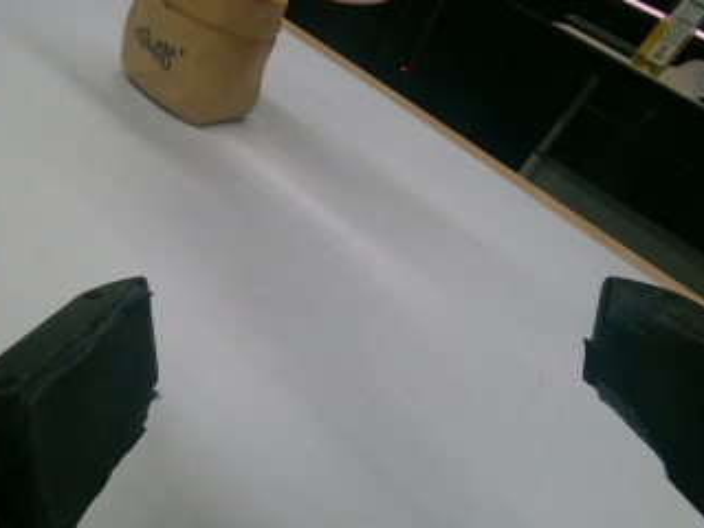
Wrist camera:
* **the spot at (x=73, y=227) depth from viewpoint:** 182 mm.
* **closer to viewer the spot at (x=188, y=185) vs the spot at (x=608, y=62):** The spot at (x=188, y=185).
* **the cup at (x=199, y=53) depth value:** 249 mm.
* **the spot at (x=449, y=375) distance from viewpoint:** 210 mm.
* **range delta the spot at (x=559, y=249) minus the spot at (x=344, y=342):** 162 mm.
